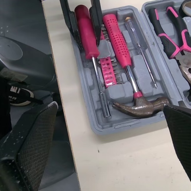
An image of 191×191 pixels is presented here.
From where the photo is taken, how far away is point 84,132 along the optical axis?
0.216 meters

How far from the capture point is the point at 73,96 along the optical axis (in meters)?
0.237

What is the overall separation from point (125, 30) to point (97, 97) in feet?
0.421

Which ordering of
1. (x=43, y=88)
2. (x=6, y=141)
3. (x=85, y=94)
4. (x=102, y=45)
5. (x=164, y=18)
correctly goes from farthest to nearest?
(x=43, y=88), (x=164, y=18), (x=102, y=45), (x=85, y=94), (x=6, y=141)

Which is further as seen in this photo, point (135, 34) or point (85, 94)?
point (135, 34)

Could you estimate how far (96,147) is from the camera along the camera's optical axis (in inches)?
8.21

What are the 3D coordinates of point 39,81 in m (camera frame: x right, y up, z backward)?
(-0.145, 0.036, -0.411)

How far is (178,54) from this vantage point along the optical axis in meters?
0.234

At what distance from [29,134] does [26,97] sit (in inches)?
37.61

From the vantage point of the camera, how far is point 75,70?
252 mm

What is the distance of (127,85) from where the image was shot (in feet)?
0.722

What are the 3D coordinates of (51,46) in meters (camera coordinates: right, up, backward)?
(-0.078, 0.086, -0.275)

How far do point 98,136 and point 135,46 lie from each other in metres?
0.152

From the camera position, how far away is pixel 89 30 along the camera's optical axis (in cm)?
22.6

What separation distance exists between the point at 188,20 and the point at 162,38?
0.204 ft

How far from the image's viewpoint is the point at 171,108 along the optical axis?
0.091 metres

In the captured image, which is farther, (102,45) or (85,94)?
(102,45)
